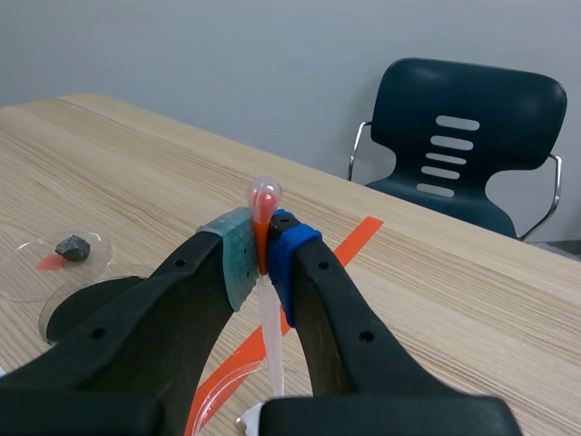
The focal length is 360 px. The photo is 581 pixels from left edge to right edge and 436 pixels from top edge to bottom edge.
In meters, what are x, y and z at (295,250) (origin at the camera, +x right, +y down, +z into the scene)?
(0.000, 0.009, 0.098)

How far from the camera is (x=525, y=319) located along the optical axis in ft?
0.981

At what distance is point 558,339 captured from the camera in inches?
11.18

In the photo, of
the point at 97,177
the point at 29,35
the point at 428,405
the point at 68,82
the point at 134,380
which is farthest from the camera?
the point at 68,82

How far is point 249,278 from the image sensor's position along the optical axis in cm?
12.0

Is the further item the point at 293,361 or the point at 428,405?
the point at 293,361

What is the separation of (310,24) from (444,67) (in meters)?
0.366

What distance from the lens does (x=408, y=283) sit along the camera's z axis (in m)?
0.325

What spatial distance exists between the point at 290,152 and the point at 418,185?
41.6 centimetres

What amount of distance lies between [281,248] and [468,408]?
0.069 meters

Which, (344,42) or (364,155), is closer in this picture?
(344,42)

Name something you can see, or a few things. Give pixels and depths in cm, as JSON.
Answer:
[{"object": "dropper", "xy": [264, 194], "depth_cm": 11.6}]

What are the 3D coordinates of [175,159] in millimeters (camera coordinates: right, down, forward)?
(-170, -80, 500)

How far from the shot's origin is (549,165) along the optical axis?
104.4 cm

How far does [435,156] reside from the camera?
3.268ft

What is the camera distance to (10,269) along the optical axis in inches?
11.92

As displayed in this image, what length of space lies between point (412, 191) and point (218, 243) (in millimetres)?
1029

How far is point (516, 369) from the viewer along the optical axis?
0.848ft
